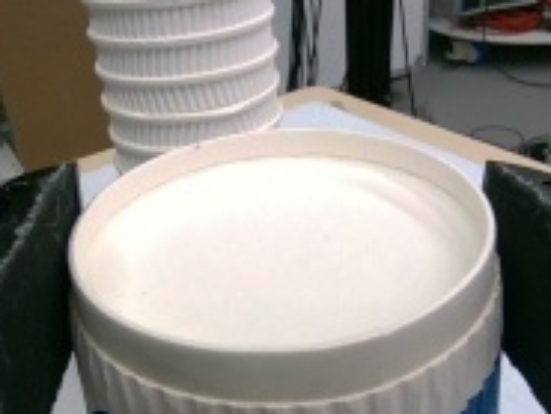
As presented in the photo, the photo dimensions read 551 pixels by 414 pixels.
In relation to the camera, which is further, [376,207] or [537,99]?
[537,99]

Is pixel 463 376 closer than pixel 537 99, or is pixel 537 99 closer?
pixel 463 376

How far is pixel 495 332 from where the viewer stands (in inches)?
3.50

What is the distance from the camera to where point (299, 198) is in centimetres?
10.6

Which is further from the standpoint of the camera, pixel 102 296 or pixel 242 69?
pixel 242 69

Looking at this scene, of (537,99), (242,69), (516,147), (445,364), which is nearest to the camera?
(445,364)

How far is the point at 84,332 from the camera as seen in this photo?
8.4cm

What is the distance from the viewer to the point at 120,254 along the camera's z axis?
0.306ft

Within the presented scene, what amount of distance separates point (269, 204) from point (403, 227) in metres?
0.021

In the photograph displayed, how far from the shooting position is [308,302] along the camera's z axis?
83 mm

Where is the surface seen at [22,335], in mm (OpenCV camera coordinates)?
(-32, 16, 79)

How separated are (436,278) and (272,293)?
22mm

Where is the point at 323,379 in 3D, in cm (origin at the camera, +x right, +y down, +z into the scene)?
(0.5, 1.9, 7.2)

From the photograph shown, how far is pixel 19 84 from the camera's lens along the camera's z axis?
187.1cm

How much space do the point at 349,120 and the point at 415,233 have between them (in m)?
0.627

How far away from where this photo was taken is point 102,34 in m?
0.254

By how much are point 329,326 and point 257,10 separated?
0.201m

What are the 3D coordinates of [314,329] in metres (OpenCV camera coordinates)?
(0.005, 0.015, 0.079)

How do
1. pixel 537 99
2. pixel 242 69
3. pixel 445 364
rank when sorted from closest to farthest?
pixel 445 364, pixel 242 69, pixel 537 99

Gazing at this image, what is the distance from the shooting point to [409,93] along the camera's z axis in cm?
262.0

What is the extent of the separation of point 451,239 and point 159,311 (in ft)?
0.140

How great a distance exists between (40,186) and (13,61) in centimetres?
193.1

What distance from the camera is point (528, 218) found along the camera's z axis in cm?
9.7
